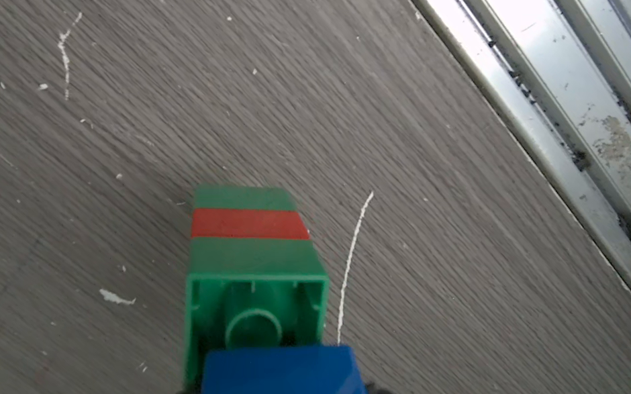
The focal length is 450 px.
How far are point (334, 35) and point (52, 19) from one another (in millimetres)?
111

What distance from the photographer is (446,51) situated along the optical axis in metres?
0.195

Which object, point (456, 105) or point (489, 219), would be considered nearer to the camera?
point (456, 105)

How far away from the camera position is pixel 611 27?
20.4 cm

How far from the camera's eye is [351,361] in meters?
0.096

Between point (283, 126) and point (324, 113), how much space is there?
0.060 feet

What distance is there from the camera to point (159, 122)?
18.0 cm

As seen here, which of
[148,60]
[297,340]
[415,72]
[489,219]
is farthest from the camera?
[489,219]

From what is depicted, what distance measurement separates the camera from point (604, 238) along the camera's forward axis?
0.239 metres

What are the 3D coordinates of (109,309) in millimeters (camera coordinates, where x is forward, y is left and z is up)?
(201, 94, -48)

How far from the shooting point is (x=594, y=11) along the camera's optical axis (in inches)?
7.90

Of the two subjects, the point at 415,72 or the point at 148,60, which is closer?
the point at 148,60

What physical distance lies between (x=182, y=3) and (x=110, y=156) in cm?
6.5

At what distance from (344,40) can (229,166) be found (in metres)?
0.069

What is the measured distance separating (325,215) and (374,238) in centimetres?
2.6

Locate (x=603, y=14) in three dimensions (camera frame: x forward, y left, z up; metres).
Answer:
(0.201, -0.123, 0.074)

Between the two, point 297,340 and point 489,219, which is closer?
point 297,340

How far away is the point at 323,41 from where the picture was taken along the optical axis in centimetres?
18.4

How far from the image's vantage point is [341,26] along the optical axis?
18.3 centimetres

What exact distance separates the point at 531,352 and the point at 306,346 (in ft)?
0.626

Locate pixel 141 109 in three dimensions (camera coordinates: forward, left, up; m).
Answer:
(0.177, 0.072, 0.034)

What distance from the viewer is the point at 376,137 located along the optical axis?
0.659 ft

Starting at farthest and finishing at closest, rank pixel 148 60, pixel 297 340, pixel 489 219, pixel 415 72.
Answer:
pixel 489 219 → pixel 415 72 → pixel 148 60 → pixel 297 340
